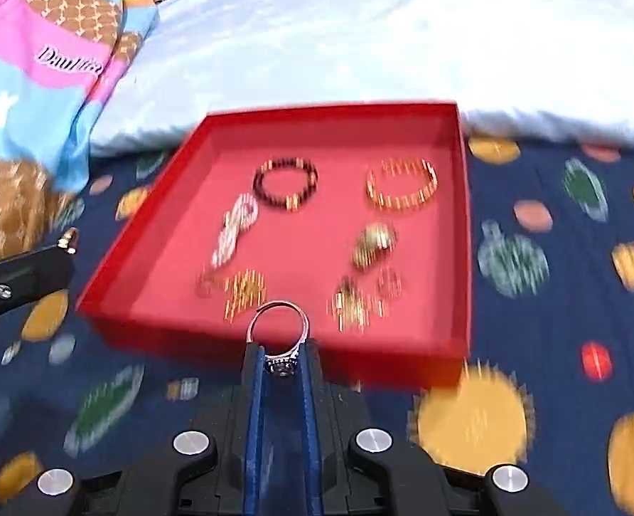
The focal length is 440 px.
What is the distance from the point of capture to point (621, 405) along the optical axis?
0.200m

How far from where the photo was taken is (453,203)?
0.331 m

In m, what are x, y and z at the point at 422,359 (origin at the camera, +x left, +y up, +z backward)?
(-0.052, -0.050, -0.208)

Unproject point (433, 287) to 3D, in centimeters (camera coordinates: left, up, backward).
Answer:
(-7.7, -1.9, -28.3)

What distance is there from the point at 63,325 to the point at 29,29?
1.634 feet

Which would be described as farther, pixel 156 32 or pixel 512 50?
pixel 156 32

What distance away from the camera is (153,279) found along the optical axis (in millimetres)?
332

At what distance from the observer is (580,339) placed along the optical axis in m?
0.235

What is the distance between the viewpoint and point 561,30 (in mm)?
478

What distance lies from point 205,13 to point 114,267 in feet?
2.105

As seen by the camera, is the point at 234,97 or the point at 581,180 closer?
the point at 581,180

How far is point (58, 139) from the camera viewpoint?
1.403ft

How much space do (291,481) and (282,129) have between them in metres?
0.306

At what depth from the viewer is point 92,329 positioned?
0.308m

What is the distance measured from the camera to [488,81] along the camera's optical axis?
39.1cm

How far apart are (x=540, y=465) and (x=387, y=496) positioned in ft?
0.594

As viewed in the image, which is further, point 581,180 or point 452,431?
point 581,180
